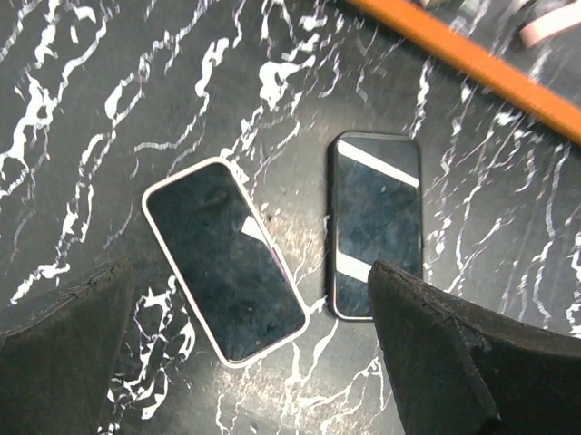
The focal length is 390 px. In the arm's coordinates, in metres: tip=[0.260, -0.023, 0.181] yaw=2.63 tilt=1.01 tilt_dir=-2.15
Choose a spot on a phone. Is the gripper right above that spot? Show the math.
Phone: at (223, 254)
Going straight down, the gripper lands at: (229, 271)
Offset right in the image: about -0.004 m
Offset up in the image: about 0.013 m
Image right, in the arm's axes = (cos(yaw), sin(yaw)) = (cos(2.63), sin(2.63)) = (-0.872, 0.490)
Image up, in the arm's axes = (-sin(yaw), cos(yaw)) = (-0.490, -0.872)
Move = offset right * image right + offset up * image up = -0.004 * (-0.872, 0.490) + 0.013 * (-0.490, -0.872) = (-0.003, -0.013) m
Goal = tip + move = (0.260, -0.023) + (-0.003, -0.013) = (0.257, -0.036) m
Distance to move = sqrt((-0.003)^2 + (-0.013)^2) = 0.013 m
Lined up (within 0.02 m)? 0.013 < 0.02, so yes
